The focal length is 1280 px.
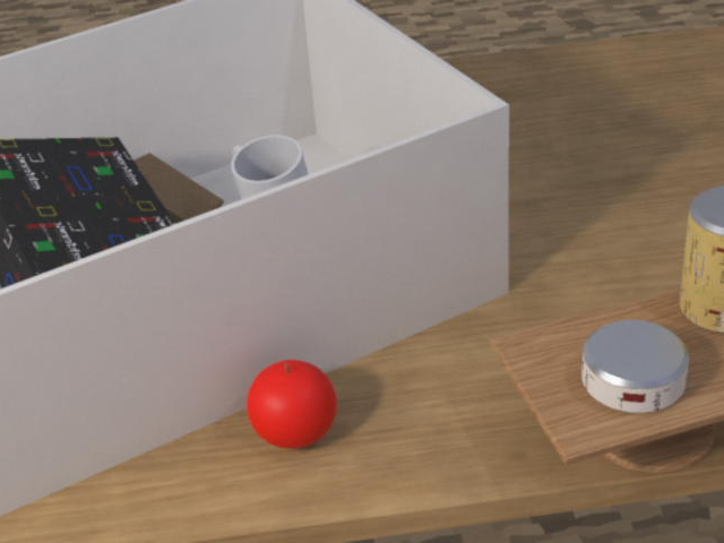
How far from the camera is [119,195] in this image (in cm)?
123.6

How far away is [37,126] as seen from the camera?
4.536 feet

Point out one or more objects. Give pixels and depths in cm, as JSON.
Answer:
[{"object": "can", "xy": [635, 367], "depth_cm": 103.5}]

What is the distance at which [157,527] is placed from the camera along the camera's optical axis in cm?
108.7

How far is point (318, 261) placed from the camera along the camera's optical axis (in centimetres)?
115.4

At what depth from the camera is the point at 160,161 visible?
4.702 feet

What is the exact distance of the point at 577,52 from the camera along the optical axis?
1712 millimetres

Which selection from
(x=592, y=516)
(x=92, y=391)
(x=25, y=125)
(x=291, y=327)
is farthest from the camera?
(x=592, y=516)

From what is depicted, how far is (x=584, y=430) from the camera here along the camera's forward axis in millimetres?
1030

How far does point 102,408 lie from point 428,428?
291 millimetres

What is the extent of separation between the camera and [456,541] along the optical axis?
198.9 cm

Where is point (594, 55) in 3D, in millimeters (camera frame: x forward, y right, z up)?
(1701, 308, 286)

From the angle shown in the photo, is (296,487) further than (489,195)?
No

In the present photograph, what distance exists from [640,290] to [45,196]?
1.949ft

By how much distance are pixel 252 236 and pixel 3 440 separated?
27.0 centimetres

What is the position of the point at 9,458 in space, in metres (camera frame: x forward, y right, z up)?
(1.083, -0.299, -0.159)

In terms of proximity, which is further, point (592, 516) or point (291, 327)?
point (592, 516)

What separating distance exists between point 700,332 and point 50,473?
58.0cm
